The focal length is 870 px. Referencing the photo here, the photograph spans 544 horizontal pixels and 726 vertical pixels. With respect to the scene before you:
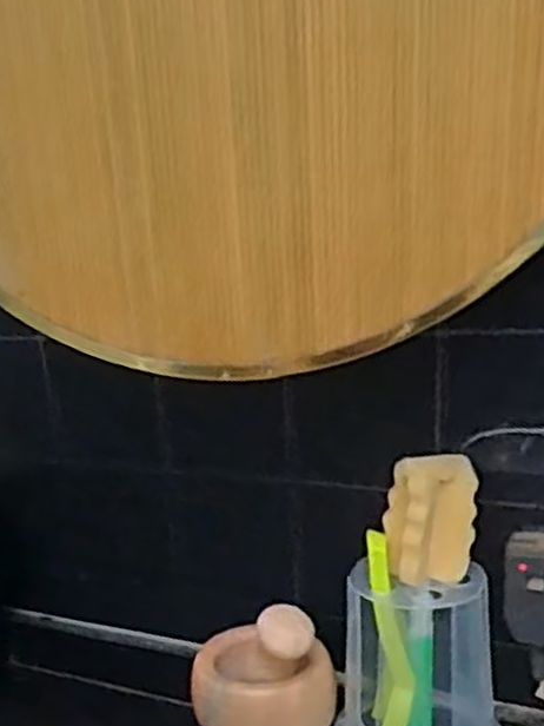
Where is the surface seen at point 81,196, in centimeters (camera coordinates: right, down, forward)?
(-10.9, -9.4, 50.8)

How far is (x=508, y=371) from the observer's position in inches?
23.53

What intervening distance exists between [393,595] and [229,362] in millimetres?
187

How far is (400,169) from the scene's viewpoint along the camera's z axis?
0.479 metres

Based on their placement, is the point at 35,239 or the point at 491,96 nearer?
the point at 491,96

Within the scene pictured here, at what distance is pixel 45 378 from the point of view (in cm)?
75.1

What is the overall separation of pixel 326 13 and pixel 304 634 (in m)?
0.368

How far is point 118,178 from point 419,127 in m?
0.161

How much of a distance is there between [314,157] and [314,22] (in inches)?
2.43

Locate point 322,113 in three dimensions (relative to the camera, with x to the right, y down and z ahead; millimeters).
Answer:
(22, -124, 479)

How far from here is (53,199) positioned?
0.508 metres

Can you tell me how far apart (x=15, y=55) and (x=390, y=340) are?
0.257 metres

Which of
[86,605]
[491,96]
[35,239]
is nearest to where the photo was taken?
[491,96]

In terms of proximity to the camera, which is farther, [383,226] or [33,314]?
[33,314]

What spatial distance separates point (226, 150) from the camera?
492 mm

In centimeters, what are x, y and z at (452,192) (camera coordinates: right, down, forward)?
(8.8, -8.3, 48.2)

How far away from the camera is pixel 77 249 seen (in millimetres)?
520

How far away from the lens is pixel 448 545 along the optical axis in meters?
0.587

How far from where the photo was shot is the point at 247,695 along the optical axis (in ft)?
1.916

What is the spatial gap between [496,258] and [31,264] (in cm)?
26.3

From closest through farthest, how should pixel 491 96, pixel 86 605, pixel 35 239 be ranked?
pixel 491 96, pixel 35 239, pixel 86 605

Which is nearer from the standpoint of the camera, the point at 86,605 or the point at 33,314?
the point at 33,314

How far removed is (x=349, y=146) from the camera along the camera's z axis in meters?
0.480
